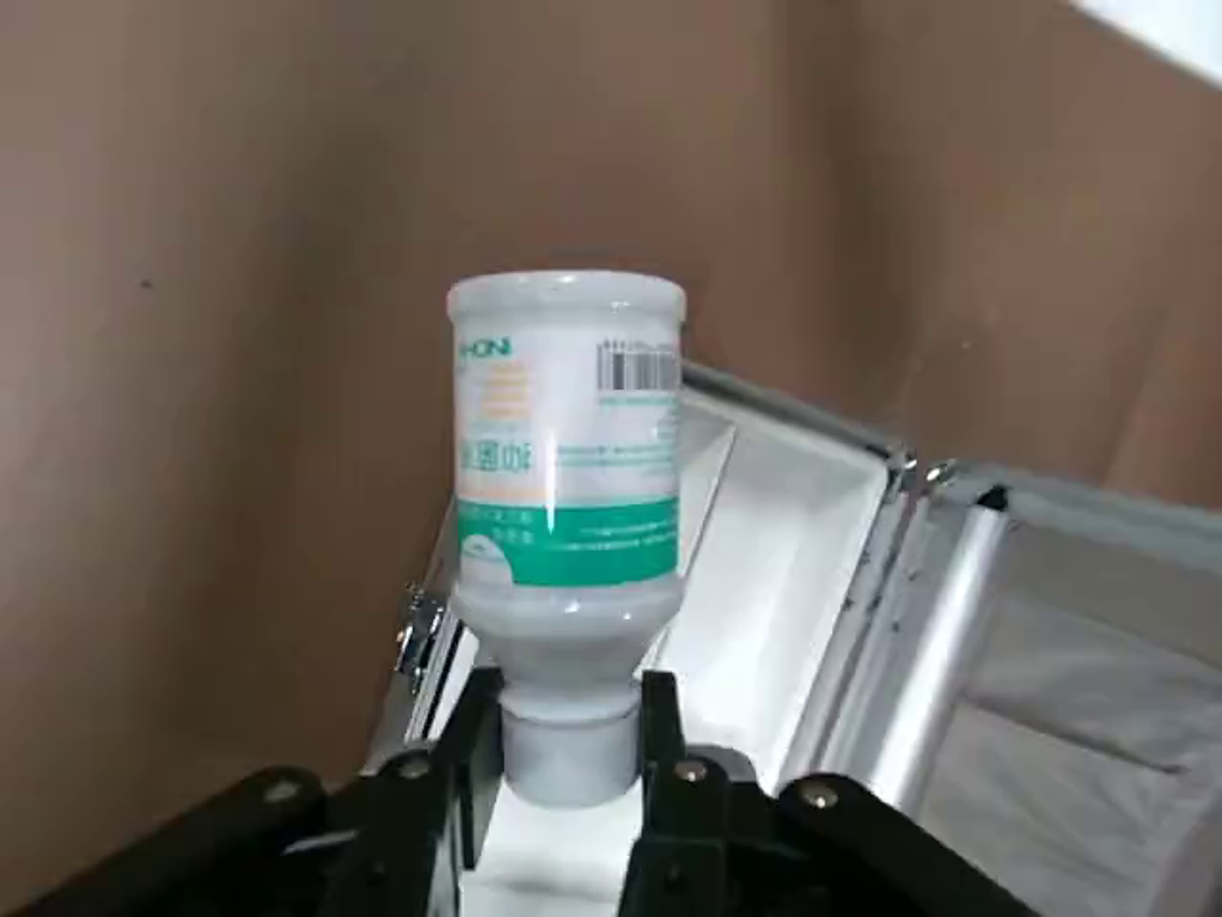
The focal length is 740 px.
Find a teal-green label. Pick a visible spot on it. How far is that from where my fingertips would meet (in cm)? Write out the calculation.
Where the fingertips would meet: at (575, 709), depth: about 15.6 cm
Teal-green label: at (569, 545), depth: about 12.7 cm
Ahead = object depth - fingertip depth = 12.7 - 15.6 = -2.9 cm
Right of the fingertips: about 0.1 cm
Down from the fingertips: about -3.8 cm
Total distance = sqrt(ahead^2 + right^2 + down^2) = sqrt((-2.9)^2 + 0.1^2 + (-3.8)^2) = 4.8 cm
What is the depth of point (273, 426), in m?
0.340
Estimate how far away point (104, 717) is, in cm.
34.0
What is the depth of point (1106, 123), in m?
0.427
